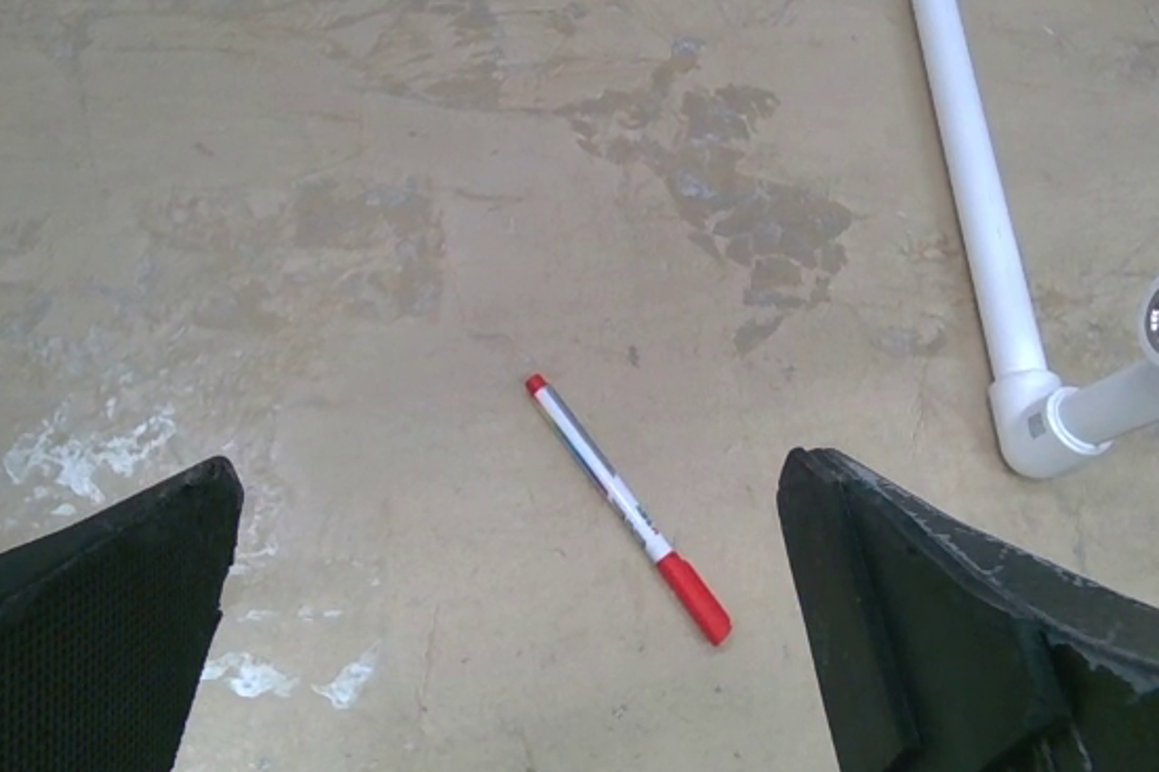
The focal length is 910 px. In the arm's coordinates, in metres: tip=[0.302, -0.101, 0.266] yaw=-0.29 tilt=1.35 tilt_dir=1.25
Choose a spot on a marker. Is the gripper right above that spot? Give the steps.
Marker: pixel (625, 510)
Going straight down, the gripper lands at: (464, 673)
Error right in the image ≈ 0.066 m
Error up in the image ≈ 0.068 m
Image right, in the arm's axes = (cos(yaw), sin(yaw)) = (cos(-0.29), sin(-0.29)) = (0.958, -0.286)
Image up, in the arm's axes = (-sin(yaw), cos(yaw)) = (0.286, 0.958)
Move = error right · image right + error up · image up = 0.066 · (0.958, -0.286) + 0.068 · (0.286, 0.958) = (0.083, 0.046) m
Goal = tip + move = (0.302, -0.101) + (0.083, 0.046) = (0.385, -0.055) m
Length of the move = √(0.083² + 0.046²) = 0.095 m
Lined up (within 0.02 m)? 0.095 ≥ 0.02, so no
